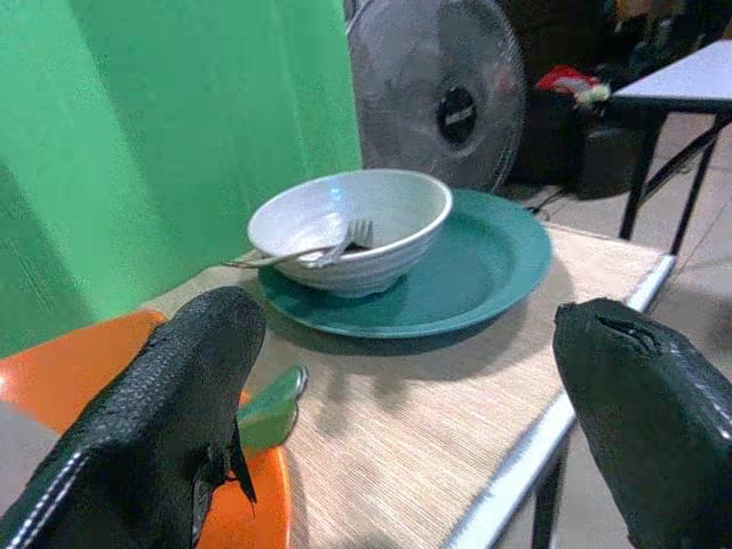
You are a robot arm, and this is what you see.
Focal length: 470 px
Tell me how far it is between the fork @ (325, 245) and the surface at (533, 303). Approximately 19.1 cm
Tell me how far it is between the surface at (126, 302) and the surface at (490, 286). Approximately 33.2 cm
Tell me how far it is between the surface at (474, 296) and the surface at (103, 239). Approximately 32.1 cm
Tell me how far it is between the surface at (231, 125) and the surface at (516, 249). Approximately 29.2 cm
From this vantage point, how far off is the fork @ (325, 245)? Approximately 43.4 cm
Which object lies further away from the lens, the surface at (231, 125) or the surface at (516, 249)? The surface at (231, 125)
